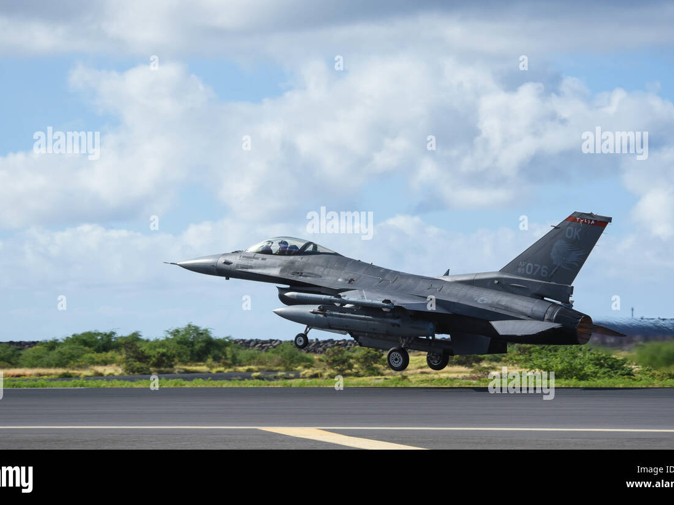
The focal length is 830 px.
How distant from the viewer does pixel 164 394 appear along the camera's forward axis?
2505cm

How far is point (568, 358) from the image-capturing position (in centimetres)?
3328

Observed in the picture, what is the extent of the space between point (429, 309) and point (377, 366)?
43.9 feet

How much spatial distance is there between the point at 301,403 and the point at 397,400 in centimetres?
277

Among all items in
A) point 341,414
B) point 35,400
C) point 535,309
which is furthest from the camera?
point 535,309

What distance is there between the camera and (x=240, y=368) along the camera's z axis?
1877 inches

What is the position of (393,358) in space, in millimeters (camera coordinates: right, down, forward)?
(2148, 4016, 31633)

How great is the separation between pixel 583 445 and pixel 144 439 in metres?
6.77

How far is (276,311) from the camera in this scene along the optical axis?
3130 centimetres

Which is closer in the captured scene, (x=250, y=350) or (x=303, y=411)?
(x=303, y=411)

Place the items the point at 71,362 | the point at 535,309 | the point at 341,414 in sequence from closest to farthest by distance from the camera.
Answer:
the point at 341,414
the point at 535,309
the point at 71,362

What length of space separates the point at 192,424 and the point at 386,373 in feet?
86.5

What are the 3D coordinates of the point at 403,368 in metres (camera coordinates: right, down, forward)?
(2.54, 4.42, 31.85)

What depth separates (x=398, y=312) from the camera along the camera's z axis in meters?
30.6

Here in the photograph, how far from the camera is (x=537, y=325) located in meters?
28.9

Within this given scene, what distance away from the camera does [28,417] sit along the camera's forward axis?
17365 mm

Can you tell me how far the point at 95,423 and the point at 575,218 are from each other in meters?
19.8

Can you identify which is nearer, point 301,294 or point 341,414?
point 341,414

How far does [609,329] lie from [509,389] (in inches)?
228

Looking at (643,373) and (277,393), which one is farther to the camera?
(643,373)

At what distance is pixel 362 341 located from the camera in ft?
103

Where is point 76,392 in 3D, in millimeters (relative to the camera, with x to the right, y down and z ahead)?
(-8563, 4586, 27404)

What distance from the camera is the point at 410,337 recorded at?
3107cm
